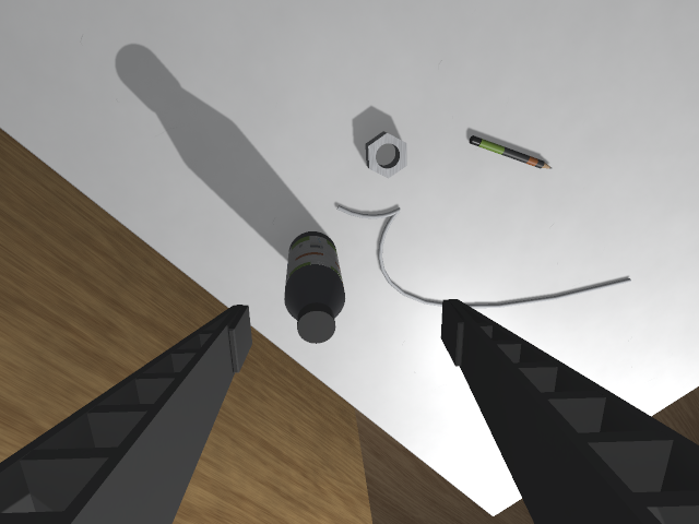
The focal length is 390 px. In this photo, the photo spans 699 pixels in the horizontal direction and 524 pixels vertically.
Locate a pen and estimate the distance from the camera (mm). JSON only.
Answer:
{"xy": [508, 152], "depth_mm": 412}

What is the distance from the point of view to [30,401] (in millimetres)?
475

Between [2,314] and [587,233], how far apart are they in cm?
75.8

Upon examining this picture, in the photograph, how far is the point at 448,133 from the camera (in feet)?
1.332

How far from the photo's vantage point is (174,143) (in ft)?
1.254

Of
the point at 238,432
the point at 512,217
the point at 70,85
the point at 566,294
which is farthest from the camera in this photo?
the point at 238,432

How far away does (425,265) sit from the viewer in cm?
46.5

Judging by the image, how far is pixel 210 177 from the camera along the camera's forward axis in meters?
0.398

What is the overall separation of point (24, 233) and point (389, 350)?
0.622 meters

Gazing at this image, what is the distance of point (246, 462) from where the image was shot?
2.228 feet

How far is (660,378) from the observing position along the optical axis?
581mm

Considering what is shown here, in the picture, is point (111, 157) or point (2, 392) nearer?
point (111, 157)

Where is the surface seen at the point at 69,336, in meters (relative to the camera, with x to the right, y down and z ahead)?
(-0.414, 0.110, 0.576)

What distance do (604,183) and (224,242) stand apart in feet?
1.427

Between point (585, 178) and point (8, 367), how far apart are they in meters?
0.726

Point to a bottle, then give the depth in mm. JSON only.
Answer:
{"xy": [314, 286], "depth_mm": 325}

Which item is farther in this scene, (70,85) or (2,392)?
(2,392)

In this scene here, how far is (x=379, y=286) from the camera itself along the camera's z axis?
0.469 m

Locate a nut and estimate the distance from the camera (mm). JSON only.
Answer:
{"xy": [394, 163], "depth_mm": 399}

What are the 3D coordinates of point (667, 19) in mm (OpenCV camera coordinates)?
(313, -239, 384)
